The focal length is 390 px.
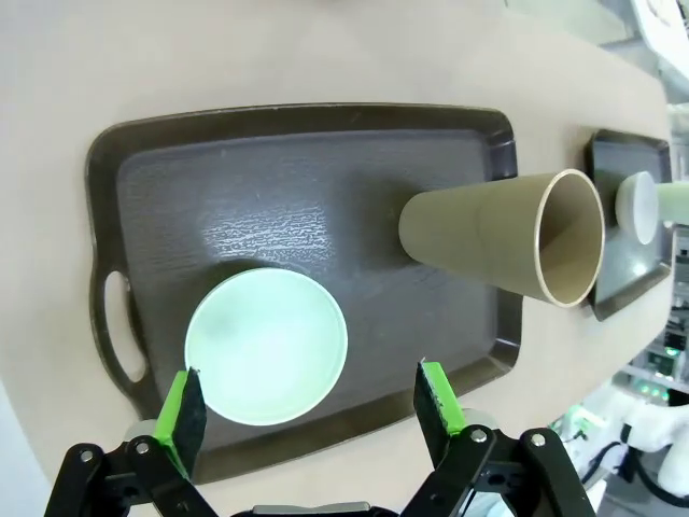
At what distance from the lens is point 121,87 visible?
0.24m

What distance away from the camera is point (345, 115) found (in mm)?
302

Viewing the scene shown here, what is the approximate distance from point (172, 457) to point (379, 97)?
12.82 inches

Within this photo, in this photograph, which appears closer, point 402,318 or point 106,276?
point 106,276

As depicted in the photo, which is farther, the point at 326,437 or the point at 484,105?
the point at 484,105

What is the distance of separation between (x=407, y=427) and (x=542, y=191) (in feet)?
0.96

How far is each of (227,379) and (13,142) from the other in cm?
25.3

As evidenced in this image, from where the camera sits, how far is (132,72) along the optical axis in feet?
0.81

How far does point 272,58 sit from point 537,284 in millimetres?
262

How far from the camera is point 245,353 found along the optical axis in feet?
0.96

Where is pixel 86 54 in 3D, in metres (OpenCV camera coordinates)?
(-0.195, -0.165, 0.228)

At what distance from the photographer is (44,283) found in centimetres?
24.0

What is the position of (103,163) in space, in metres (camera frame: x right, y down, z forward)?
(-0.165, -0.073, 0.237)

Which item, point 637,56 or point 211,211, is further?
point 637,56

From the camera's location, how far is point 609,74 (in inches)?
19.59

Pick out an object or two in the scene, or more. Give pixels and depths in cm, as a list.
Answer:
- bowl [266, 345]: 29.8 cm

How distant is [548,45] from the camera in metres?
0.42

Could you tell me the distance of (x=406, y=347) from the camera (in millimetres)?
372
